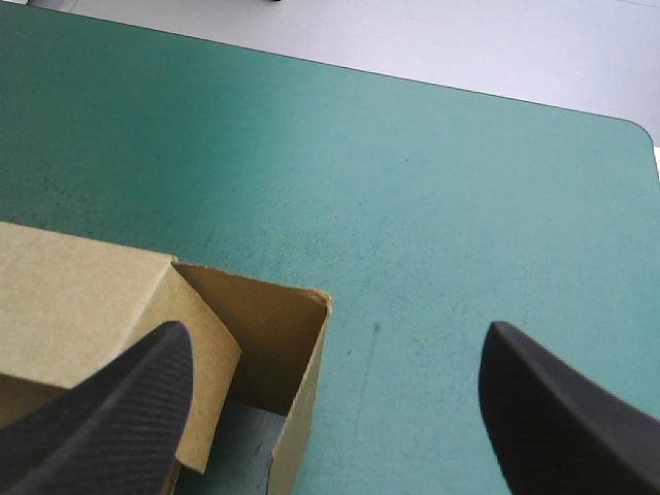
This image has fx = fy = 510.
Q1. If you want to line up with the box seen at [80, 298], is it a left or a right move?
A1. left

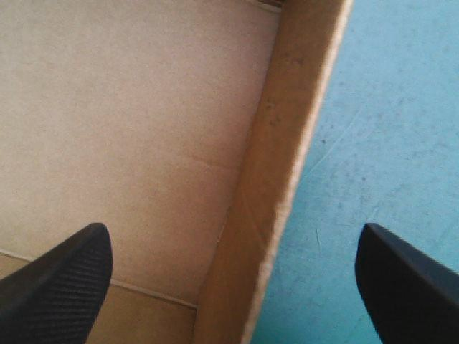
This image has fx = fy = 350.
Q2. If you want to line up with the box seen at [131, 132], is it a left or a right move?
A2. left

